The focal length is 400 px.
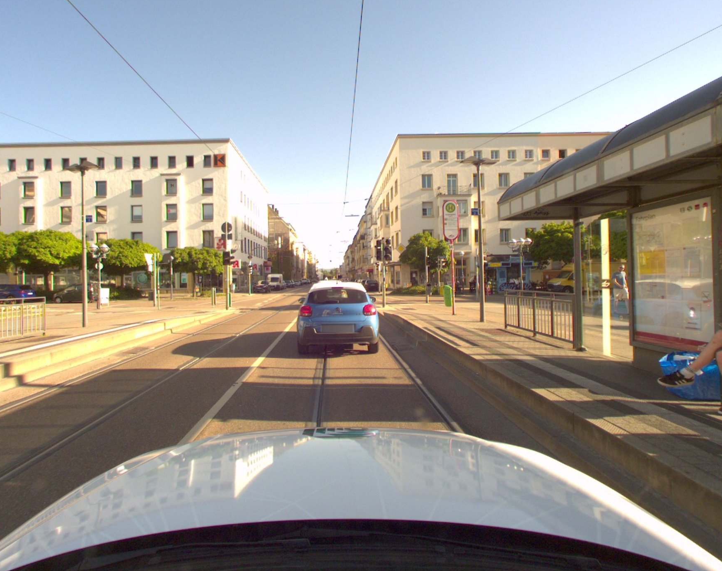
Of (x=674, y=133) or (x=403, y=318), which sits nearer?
(x=674, y=133)

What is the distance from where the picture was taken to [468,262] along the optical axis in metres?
48.0

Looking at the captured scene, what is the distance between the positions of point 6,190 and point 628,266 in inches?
2357

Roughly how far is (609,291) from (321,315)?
15.8ft

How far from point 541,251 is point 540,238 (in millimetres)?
1316

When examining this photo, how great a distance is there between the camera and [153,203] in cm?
4499

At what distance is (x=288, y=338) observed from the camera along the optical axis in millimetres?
10310

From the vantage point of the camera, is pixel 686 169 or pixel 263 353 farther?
pixel 263 353

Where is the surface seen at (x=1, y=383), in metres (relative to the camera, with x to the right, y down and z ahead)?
(-5.17, 1.39, 5.41)

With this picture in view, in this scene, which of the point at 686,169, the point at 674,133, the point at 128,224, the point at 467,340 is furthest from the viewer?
the point at 128,224

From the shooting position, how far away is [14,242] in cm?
3221

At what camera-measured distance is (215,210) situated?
4544cm

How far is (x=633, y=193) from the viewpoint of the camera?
230 inches

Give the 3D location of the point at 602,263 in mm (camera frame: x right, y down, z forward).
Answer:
(3651, -339, 6453)

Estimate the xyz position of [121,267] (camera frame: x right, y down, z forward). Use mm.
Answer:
(-22643, -1698, 36076)

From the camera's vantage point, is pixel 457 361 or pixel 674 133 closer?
pixel 674 133

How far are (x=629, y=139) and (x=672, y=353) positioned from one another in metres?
2.27

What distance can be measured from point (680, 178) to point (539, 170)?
1605mm

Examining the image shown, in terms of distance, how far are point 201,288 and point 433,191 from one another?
92.3ft

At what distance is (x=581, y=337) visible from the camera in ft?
28.4

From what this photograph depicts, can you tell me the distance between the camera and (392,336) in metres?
10.7

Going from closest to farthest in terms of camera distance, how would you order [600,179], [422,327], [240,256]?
[600,179] → [422,327] → [240,256]

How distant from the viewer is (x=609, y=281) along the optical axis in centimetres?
657
